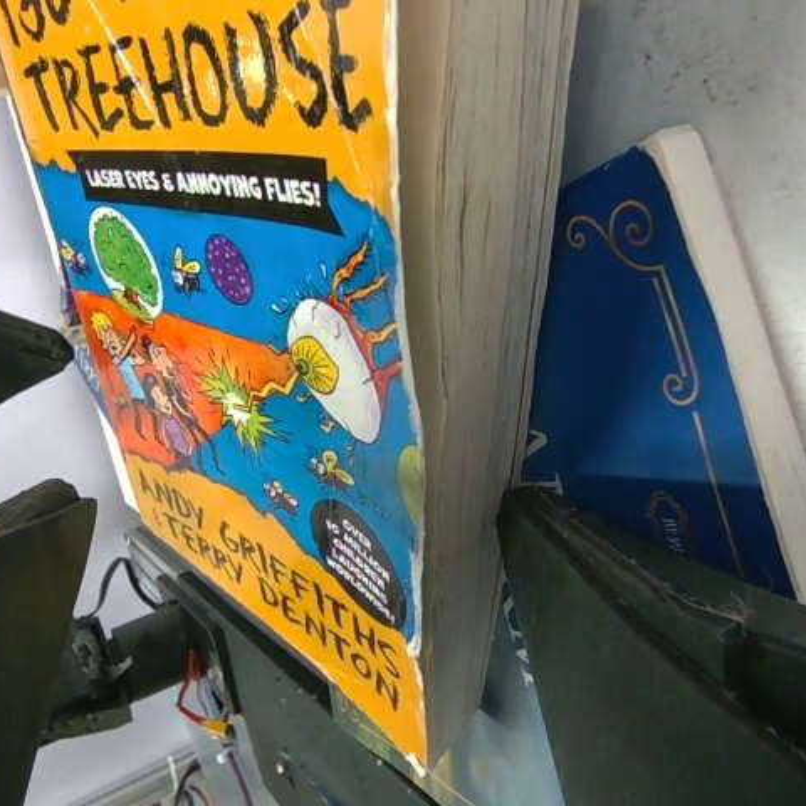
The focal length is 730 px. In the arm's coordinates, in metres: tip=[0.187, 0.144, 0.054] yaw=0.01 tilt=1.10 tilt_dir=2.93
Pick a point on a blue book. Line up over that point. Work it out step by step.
Blue book: pixel (662, 432)
Going straight down, the gripper lands at: (295, 490)
Error right in the image ≈ 0.045 m
Error up in the image ≈ 0.035 m
Image right, in the arm's axes = (cos(yaw), sin(yaw)) = (cos(0.01), sin(0.01)) = (1.000, 0.010)
Image up, in the arm's axes = (-sin(yaw), cos(yaw)) = (-0.010, 1.000)
Move = error right * image right + error up * image up = 0.045 * (1.000, 0.010) + 0.035 * (-0.010, 1.000) = (0.045, 0.035) m
Target = tip + move = (0.187, 0.144) + (0.045, 0.035) = (0.232, 0.179) m
Distance to move = sqrt(0.045^2 + 0.035^2) = 0.057 m
Already lined up (within 0.02 m)? 0.057 >= 0.02, so no
